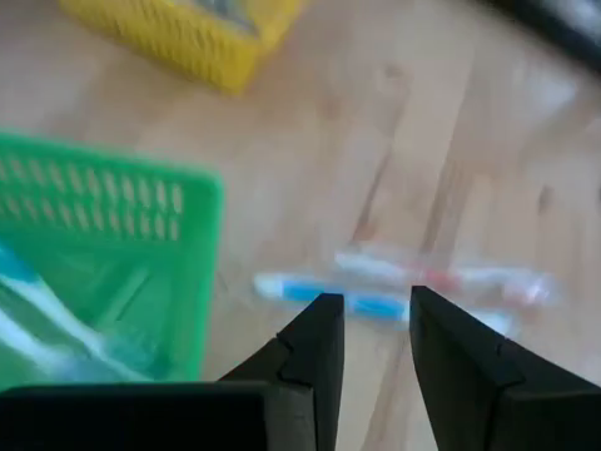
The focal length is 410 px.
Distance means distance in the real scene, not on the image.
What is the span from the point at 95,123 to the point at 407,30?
31.9 centimetres

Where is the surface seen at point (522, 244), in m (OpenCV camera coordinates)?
(0.182, 0.016, 0.315)

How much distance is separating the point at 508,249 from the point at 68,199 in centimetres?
29.7

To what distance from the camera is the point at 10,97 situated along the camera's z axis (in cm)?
24.8

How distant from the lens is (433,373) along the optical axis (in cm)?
8.3

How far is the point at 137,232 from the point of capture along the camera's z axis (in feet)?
0.720

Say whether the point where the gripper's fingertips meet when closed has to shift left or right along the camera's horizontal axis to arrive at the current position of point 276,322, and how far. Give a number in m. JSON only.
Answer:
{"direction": "left", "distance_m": 0.033}

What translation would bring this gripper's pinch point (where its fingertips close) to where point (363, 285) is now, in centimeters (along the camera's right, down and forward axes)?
(2.0, 1.8, 14.9)

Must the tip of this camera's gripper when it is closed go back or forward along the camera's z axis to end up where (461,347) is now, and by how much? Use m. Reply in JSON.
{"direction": "back", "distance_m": 0.038}

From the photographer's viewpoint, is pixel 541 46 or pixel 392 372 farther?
pixel 541 46

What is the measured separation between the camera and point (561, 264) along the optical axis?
31.7 centimetres

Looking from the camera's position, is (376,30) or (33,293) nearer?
(33,293)

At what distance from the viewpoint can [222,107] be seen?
29.1 centimetres

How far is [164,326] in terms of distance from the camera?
0.213m

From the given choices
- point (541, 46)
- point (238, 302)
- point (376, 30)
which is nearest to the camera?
point (238, 302)

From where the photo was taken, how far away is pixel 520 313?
28.1 centimetres

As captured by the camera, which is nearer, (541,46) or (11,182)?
(11,182)

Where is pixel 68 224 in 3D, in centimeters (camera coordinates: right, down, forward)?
(-11.6, 0.0, 21.4)

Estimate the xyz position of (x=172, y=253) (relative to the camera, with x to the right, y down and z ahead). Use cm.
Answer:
(-7.0, 1.6, 23.1)

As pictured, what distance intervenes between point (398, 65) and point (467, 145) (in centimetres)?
10.3

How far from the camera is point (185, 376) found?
202 millimetres

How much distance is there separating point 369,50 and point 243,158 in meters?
0.190

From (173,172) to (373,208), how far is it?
15.0 cm

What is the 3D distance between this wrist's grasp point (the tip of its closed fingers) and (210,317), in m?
0.135

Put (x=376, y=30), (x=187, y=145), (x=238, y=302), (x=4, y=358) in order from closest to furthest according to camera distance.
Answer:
(x=4, y=358)
(x=238, y=302)
(x=187, y=145)
(x=376, y=30)

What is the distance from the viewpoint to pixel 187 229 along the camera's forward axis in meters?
0.218

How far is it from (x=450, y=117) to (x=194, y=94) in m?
0.227
